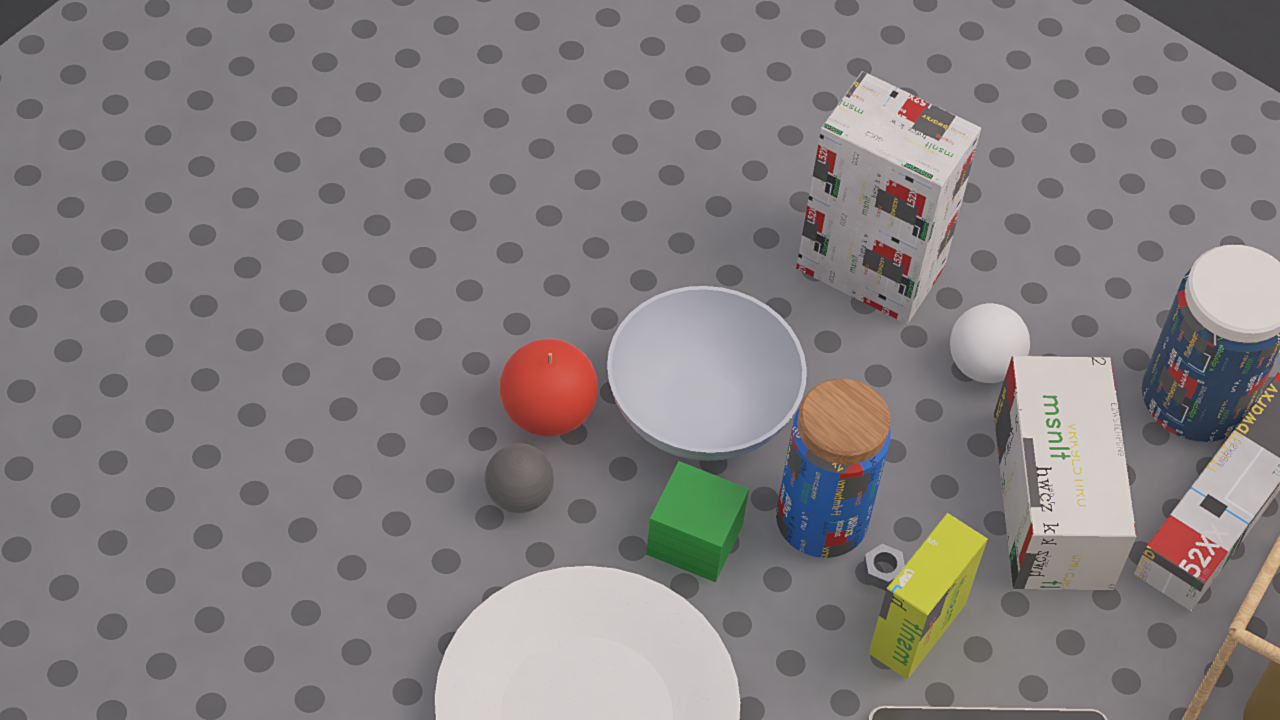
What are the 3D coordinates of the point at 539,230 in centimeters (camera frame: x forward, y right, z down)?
(188.4, -7.5, -9.6)

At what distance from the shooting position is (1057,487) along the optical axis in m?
1.695

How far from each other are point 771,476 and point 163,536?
0.421 meters

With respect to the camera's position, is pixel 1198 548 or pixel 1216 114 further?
pixel 1216 114

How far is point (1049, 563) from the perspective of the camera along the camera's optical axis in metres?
1.706

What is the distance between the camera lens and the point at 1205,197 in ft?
6.349

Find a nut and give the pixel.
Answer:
[886, 557]

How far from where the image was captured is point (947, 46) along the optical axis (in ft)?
6.581

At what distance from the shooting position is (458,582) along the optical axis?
1.716 meters

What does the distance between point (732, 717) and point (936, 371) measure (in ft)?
1.083

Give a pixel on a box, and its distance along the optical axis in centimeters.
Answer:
(885, 196), 175.7 centimeters

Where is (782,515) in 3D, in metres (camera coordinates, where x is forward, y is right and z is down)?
(1.728, 0.097, 0.106)

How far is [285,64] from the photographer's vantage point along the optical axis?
6.429 ft

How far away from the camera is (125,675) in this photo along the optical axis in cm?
166.4

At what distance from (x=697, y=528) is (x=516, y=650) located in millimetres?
145

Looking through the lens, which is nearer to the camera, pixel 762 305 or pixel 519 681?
pixel 519 681

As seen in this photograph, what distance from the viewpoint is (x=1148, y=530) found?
1768 mm

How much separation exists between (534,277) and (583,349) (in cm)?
7.2

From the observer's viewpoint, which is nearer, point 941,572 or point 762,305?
point 941,572
